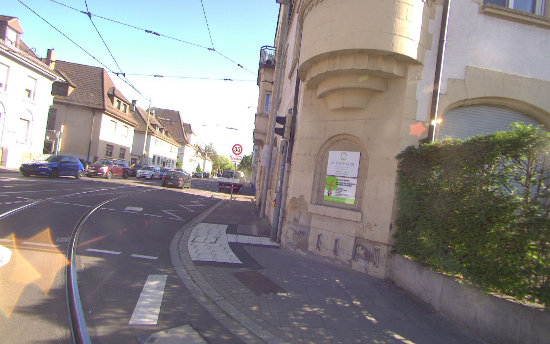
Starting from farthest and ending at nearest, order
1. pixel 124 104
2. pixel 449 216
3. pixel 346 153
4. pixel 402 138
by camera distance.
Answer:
pixel 124 104, pixel 346 153, pixel 402 138, pixel 449 216

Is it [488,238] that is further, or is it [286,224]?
[286,224]

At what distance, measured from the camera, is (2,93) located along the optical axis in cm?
1938

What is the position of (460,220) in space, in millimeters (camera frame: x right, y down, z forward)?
(2319, 499, 3552)

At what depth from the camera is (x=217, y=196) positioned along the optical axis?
21624 millimetres

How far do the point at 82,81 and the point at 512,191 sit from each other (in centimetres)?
4242

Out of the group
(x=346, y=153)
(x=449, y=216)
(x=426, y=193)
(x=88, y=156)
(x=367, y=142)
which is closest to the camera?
(x=449, y=216)

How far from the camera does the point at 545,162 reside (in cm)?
315

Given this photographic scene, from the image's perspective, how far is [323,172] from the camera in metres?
6.13

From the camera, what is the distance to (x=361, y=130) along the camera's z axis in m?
5.55

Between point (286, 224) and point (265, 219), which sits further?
point (265, 219)

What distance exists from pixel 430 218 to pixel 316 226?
7.86ft

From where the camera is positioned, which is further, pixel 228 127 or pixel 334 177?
pixel 228 127

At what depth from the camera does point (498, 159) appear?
10.8 ft

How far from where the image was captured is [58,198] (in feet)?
32.0

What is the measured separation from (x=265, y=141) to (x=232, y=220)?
6.94 metres

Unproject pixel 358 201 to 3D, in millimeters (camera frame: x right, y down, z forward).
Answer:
(1640, 424, 5618)

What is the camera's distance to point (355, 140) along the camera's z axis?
5.72 metres

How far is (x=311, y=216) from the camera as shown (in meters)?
6.11

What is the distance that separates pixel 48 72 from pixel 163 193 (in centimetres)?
1575

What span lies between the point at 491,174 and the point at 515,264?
3.38ft

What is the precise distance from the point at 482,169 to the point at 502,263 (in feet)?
3.45

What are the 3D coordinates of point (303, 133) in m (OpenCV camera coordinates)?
(0.62, -1.00, 6.40)
